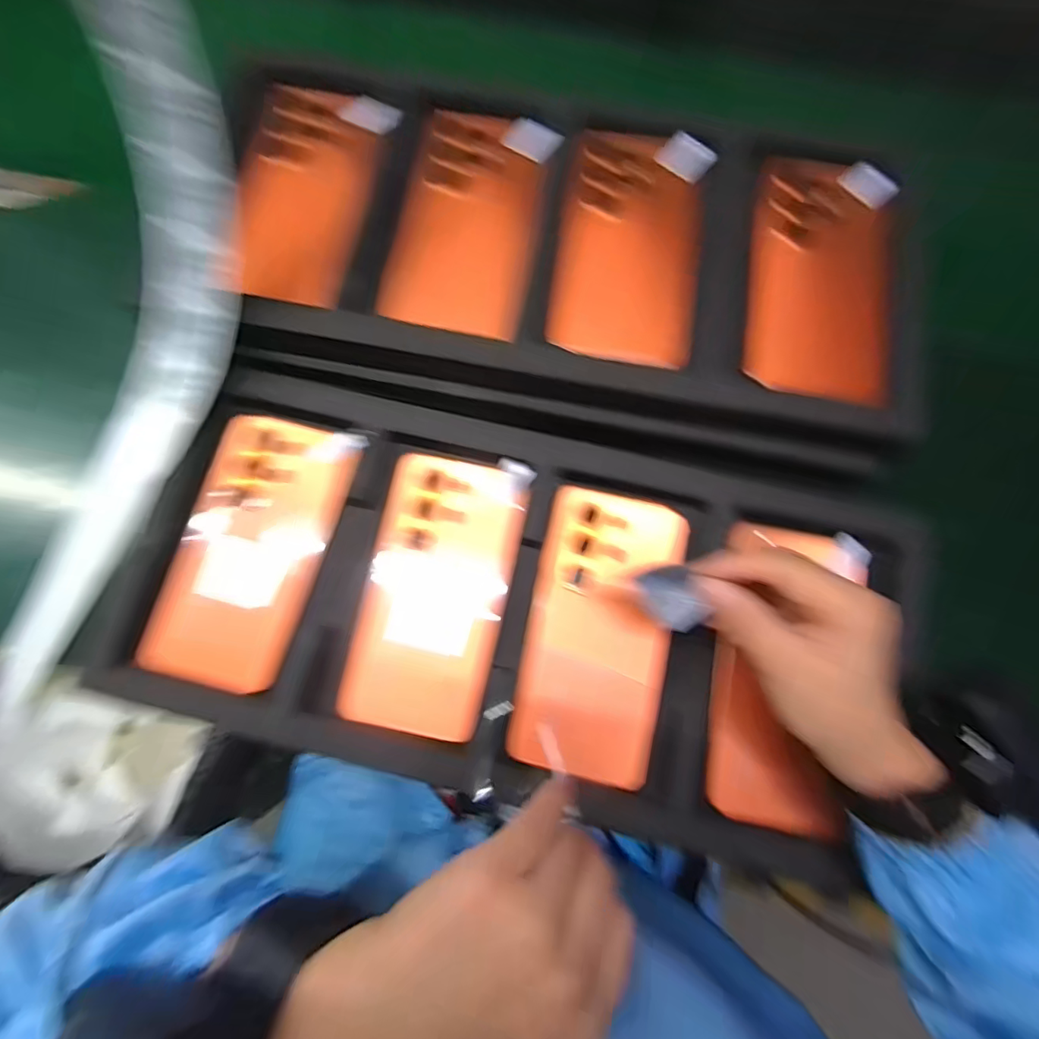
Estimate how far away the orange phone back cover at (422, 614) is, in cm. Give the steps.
Edge pixels: (467, 460), (402, 733)
Physical size ~ 17.6 cm
Size in the image = sqrt((467 - 402)**2 + (733 - 460)**2) = 281 px
Focal length ~ 520 px
Depth = focal length * physical size / size in the image = 520 * 17.6 / 281 = 32.6 cm
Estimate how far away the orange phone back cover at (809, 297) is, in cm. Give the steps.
Edge pixels: (830, 162), (812, 396)
Physical size ~ 15.1 cm
Size in the image = sqrt((830 - 812)**2 + (396 - 162)**2) = 235 px
Depth = focal length * physical size / size in the image = 520 * 15.1 / 235 = 33.4 cm
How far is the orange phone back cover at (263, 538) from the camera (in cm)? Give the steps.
Edge pixels: (302, 423), (198, 683)
Physical size ~ 17.9 cm
Size in the image = sqrt((302 - 198)**2 + (683 - 423)**2) = 280 px
Depth = focal length * physical size / size in the image = 520 * 17.9 / 280 = 33.2 cm
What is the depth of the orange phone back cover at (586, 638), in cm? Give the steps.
Edge pixels: (628, 496), (576, 778)
Physical size ~ 17.6 cm
Size in the image = sqrt((628 - 576)**2 + (778 - 496)**2) = 287 px
Depth = focal length * physical size / size in the image = 520 * 17.6 / 287 = 31.9 cm
